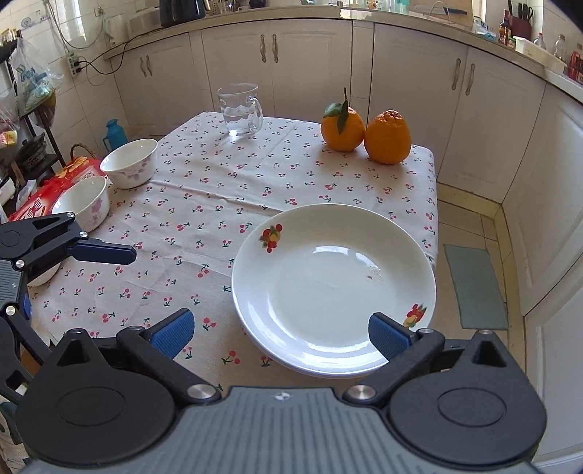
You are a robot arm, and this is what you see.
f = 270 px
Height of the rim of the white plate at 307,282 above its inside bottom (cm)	4.2 cm
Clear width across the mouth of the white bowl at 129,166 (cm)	10.2 cm
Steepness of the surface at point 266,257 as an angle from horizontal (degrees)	57°
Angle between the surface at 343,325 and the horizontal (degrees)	1°
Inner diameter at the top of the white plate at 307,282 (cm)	17.2 cm
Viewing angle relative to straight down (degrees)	43°
